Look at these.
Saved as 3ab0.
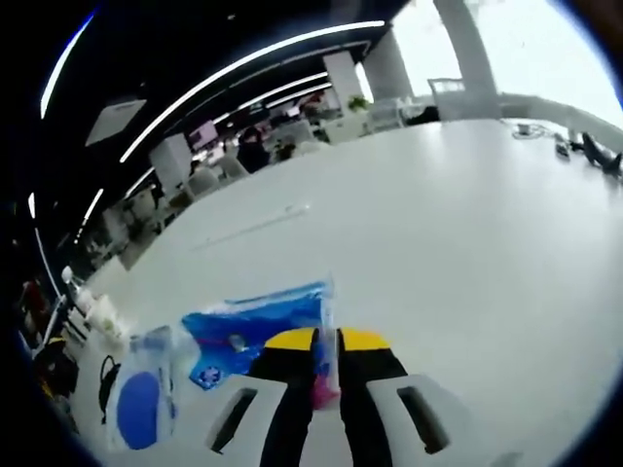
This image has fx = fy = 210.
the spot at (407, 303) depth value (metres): 0.149
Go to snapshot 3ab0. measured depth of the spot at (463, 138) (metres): 0.448
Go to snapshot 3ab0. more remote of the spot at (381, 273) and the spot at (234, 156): spot at (234, 156)
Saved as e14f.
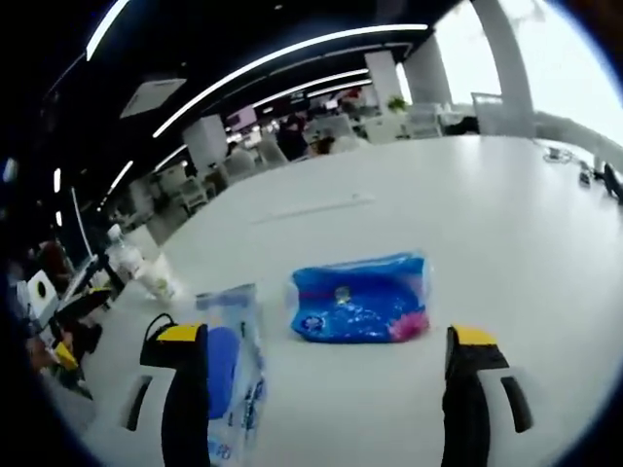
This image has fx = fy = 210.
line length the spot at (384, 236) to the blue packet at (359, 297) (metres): 0.124
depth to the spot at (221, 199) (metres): 0.819
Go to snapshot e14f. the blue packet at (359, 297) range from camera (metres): 0.194
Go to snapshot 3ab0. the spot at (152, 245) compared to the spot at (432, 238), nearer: spot at (432, 238)
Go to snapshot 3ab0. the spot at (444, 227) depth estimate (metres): 0.202
